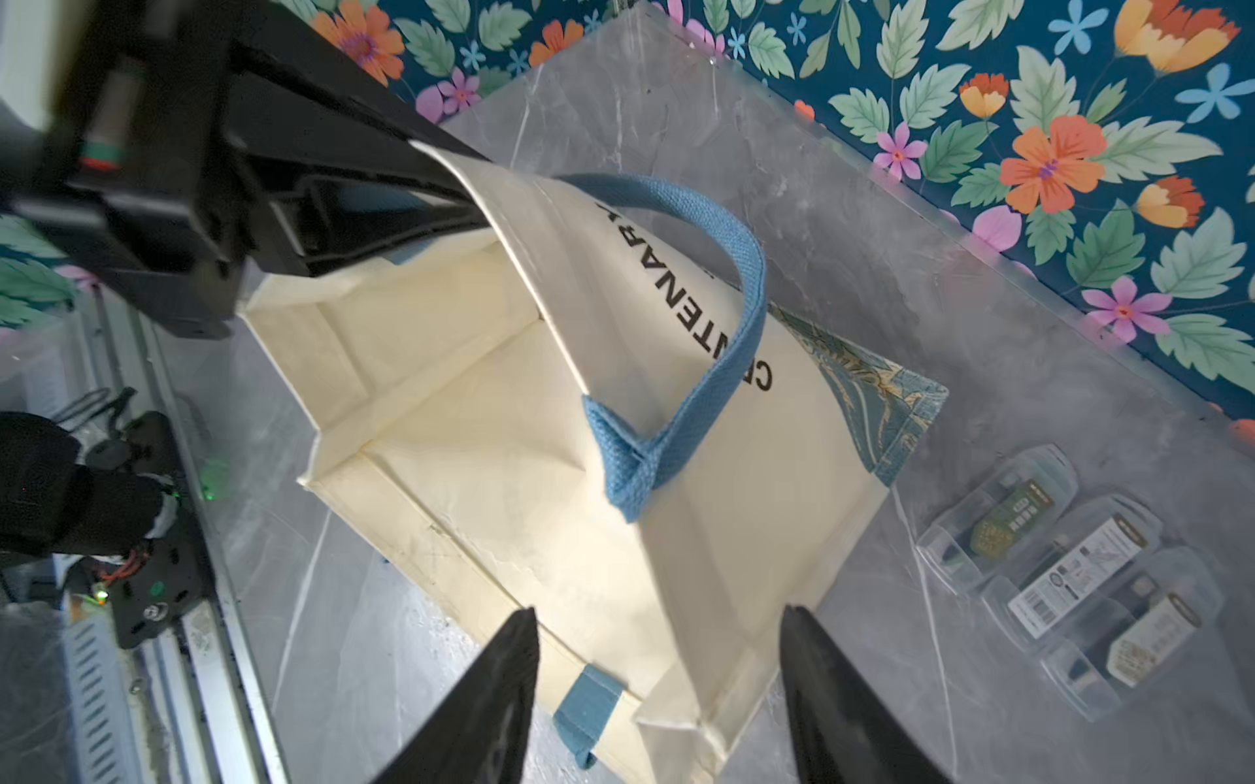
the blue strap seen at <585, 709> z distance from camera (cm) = 26.1
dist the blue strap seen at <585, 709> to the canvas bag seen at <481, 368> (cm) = 22.2
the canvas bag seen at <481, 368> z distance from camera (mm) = 331
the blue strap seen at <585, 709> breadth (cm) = 3.0
